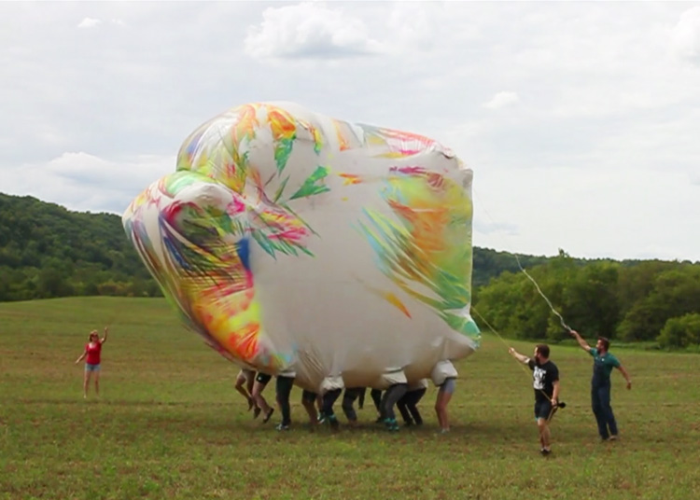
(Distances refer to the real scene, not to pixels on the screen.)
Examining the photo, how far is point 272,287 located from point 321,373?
170 cm

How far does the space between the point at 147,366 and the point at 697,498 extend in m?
26.9

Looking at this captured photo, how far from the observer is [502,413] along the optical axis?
22078 millimetres

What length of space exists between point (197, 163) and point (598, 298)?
203ft

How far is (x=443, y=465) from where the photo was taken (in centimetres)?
1384

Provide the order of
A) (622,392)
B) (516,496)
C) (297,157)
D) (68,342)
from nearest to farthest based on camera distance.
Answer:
(516,496)
(297,157)
(622,392)
(68,342)

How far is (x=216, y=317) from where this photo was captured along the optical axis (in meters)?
16.5

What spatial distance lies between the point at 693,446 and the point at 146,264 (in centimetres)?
922

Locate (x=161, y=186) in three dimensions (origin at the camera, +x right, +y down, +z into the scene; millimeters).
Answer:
(-3015, -1020, 16844)

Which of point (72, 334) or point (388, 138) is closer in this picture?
point (388, 138)

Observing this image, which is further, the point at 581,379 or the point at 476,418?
the point at 581,379

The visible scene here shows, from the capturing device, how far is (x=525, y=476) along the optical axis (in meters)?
13.0

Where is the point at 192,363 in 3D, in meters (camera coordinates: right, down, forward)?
(-5.79, 4.17, 38.84)

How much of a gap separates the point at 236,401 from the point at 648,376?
16621 millimetres

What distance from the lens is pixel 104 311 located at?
220 feet

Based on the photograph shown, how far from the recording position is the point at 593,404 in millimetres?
17234

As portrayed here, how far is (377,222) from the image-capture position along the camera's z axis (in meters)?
17.8

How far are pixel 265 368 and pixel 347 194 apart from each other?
3225 mm

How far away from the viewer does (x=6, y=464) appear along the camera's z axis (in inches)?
515

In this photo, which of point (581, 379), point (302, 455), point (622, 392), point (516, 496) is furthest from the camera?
point (581, 379)

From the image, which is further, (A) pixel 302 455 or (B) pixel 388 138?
(B) pixel 388 138

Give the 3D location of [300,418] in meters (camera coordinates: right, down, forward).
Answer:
(-0.97, 3.27, 20.47)

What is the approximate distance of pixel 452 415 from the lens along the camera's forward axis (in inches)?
848
